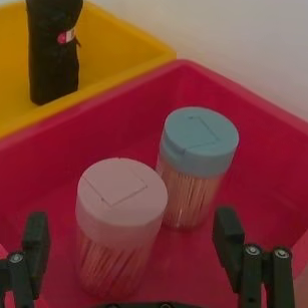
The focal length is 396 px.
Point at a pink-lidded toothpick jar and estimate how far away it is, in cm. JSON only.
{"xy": [121, 197], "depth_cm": 20.7}
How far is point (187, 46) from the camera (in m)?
0.415
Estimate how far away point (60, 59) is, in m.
0.349
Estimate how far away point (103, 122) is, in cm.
30.5
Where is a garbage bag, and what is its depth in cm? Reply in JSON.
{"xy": [53, 11], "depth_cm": 31.6}
